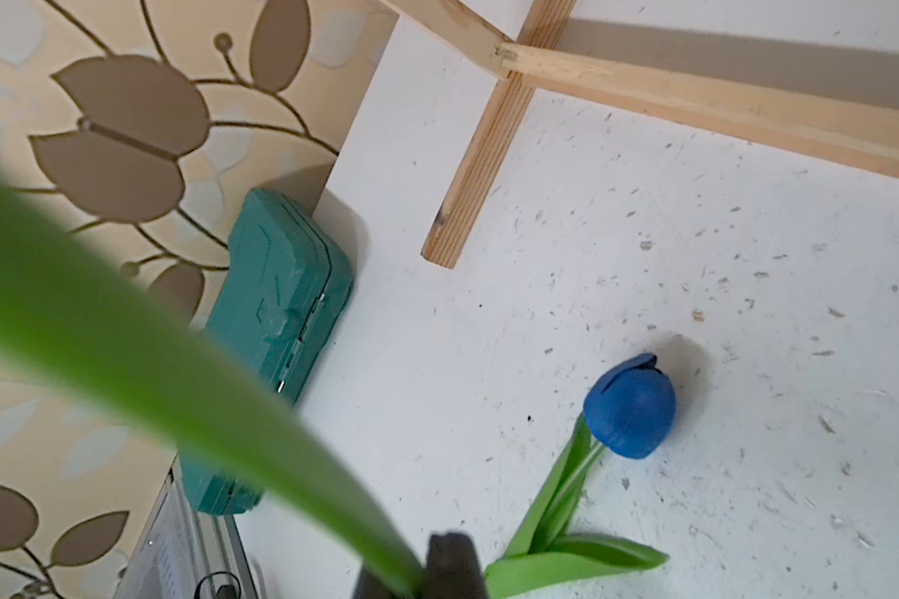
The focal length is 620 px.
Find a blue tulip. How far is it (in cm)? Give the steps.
Location: (630, 405)
Edges: (592, 434), (672, 386)
Size in pixels = √((672 − 592)² + (434 − 386)²) = 93 px
Real size ≈ 3.9 cm
Depth = focal length × real size / size in pixels = 620 × 3.9 / 93 = 26.0 cm
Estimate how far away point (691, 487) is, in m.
0.265
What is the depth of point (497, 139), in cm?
41.5
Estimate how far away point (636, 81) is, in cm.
29.7
